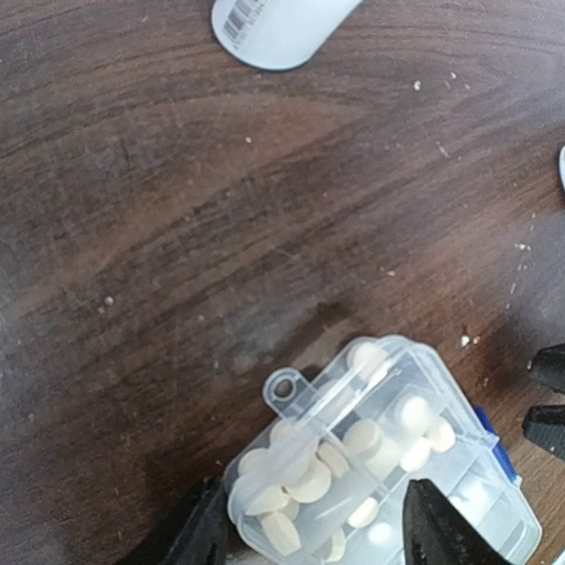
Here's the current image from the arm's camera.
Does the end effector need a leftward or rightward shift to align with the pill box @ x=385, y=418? right
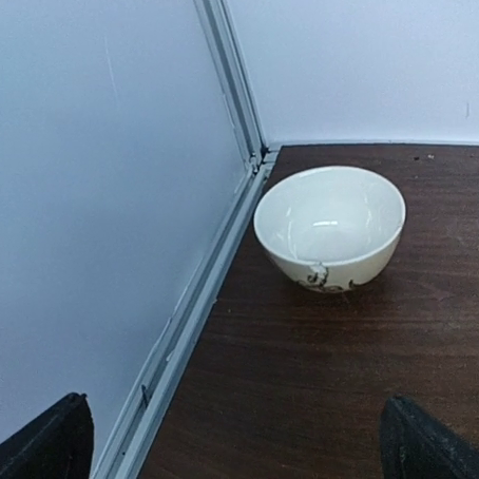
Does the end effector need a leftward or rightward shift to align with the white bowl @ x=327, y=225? right
